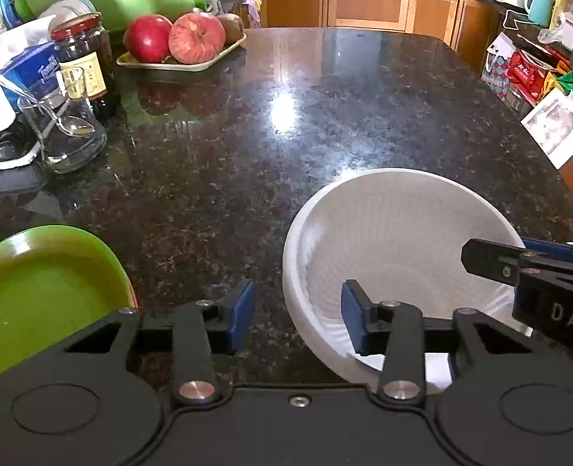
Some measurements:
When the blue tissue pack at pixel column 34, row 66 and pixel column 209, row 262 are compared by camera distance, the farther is the blue tissue pack at pixel column 34, row 66.
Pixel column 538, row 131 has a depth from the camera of 1204 millimetres.
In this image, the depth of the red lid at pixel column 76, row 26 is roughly 278 millimetres.
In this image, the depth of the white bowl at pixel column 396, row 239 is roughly 189 millimetres.
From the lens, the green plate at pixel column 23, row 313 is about 191 millimetres away.
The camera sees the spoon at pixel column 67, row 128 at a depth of 300 millimetres.
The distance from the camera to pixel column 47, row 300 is 200 millimetres.
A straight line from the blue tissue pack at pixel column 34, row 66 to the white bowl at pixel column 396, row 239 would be 438 millimetres long.
